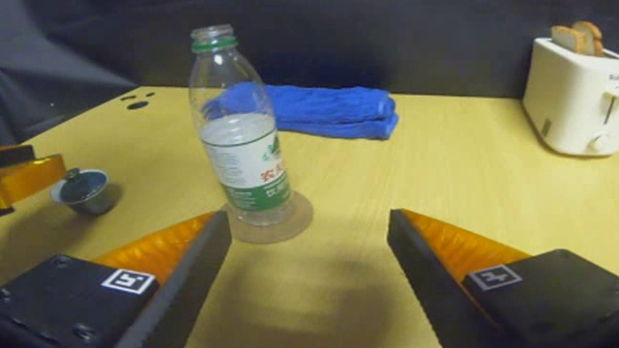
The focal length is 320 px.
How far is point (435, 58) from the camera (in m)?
0.553
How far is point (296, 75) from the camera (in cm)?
66.6
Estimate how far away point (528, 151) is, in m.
0.351
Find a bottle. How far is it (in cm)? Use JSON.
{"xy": [244, 142], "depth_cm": 25.1}
